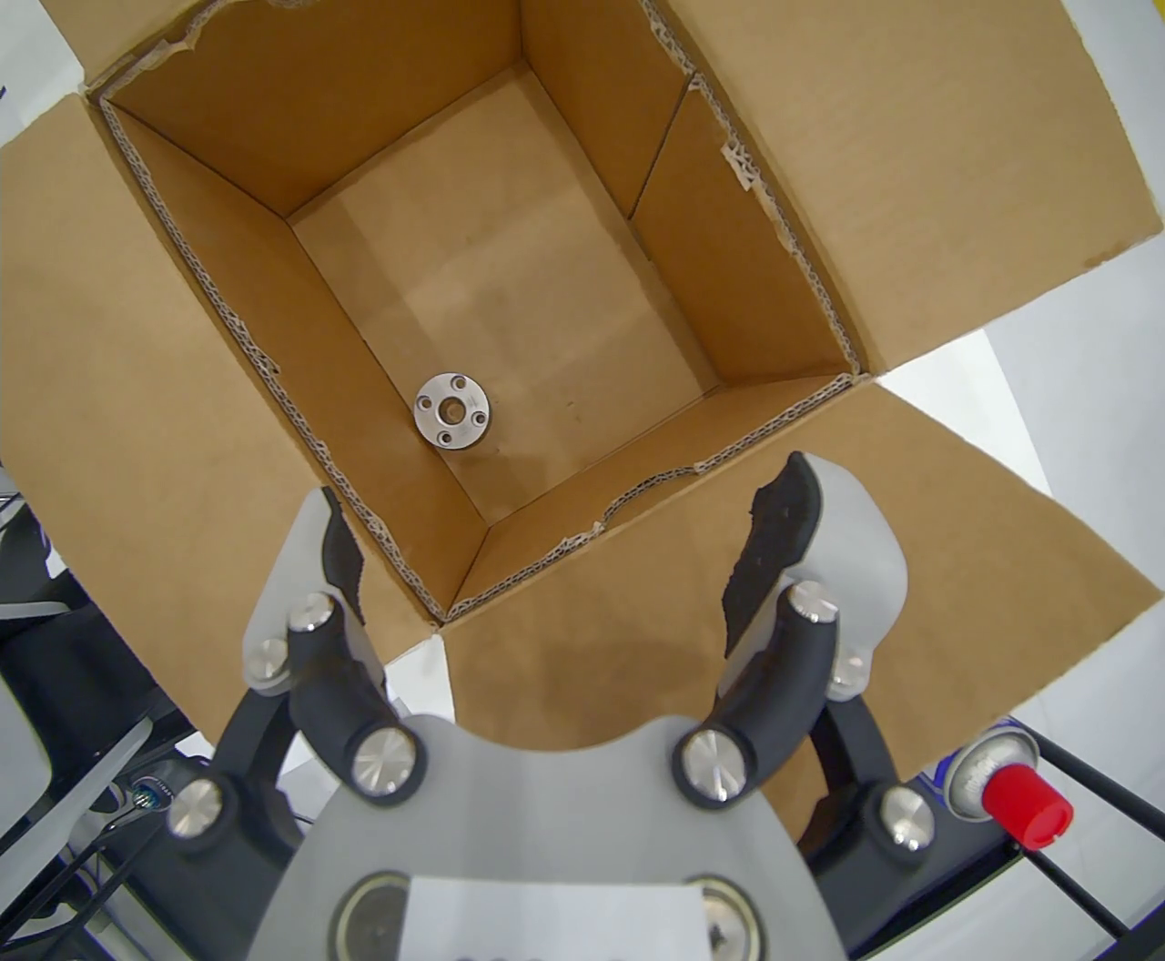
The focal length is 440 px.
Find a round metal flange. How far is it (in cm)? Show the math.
Position in the image: (450, 409)
Edges: (424, 384), (479, 438)
Span in pixels = √((479 - 424)² + (438 - 384)²) = 77 px
True span ≈ 5.6 cm
Distance from the camera = focal length × true span / span in pixels = 440 × 5.6 / 77 = 32.0 cm
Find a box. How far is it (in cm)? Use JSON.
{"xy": [673, 228], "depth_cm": 26.8}
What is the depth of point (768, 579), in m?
0.085
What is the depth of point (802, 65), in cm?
15.7
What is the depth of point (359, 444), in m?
0.234
